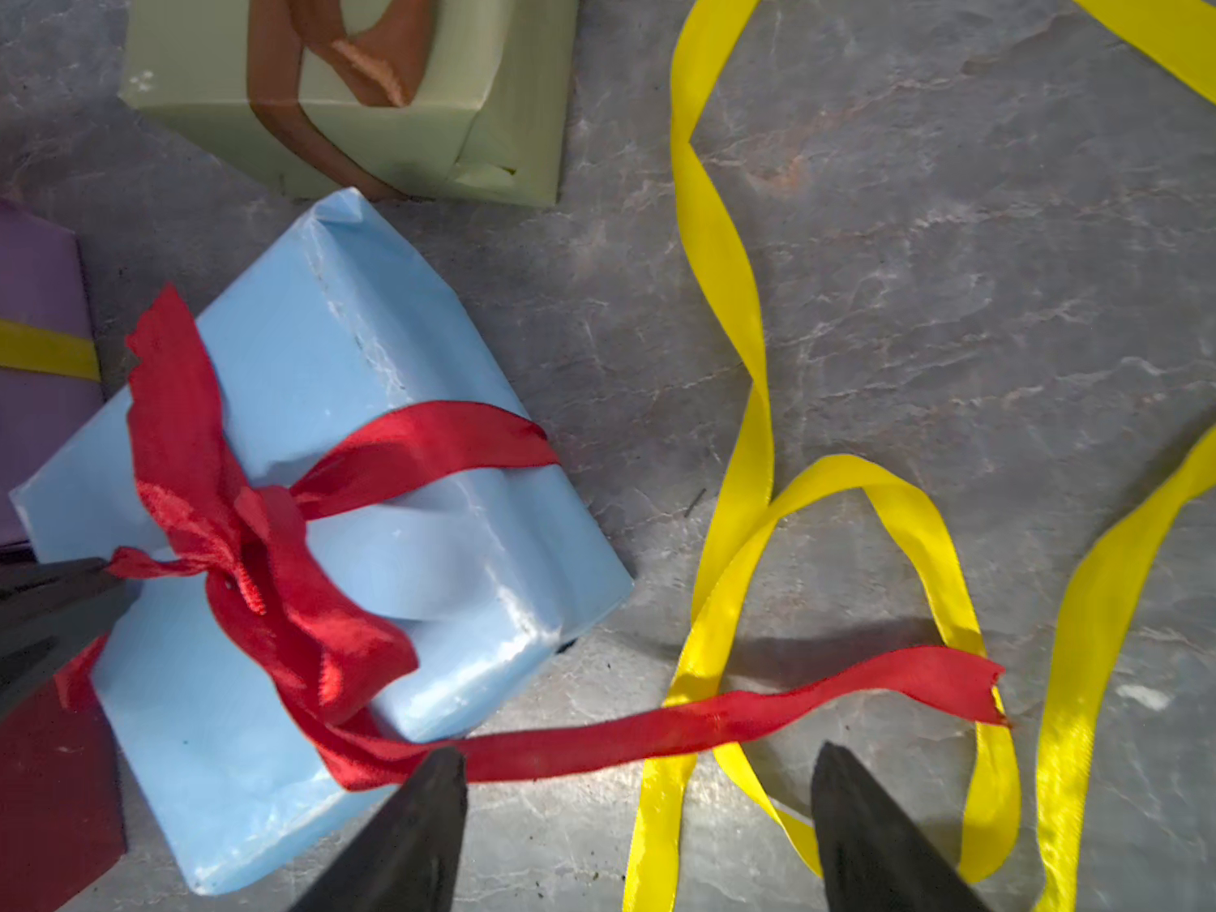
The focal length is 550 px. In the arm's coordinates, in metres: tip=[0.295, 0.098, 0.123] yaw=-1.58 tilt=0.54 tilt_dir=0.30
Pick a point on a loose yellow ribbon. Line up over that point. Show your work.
Loose yellow ribbon: at (744, 464)
Spot straight below the gripper: (686, 642)
Offset right in the image ≈ 0.020 m
Offset up in the image ≈ 0.059 m
Image right, in the arm's axes = (cos(yaw), sin(yaw)) = (cos(-1.58), sin(-1.58)) = (-0.009, -1.000)
Image up, in the arm's axes = (-sin(yaw), cos(yaw)) = (1.000, -0.009)
Move = offset right × image right + offset up × image up = 0.020 × (-0.009, -1.000) + 0.059 × (1.000, -0.009) = (0.059, -0.021) m
Target = tip + move = (0.295, 0.098) + (0.059, -0.021) = (0.354, 0.077) m
Distance to move = √(0.059² + (-0.021)²) = 0.063 m
Lined up before the move (within 0.02 m)? 0.063 ≥ 0.02, so no
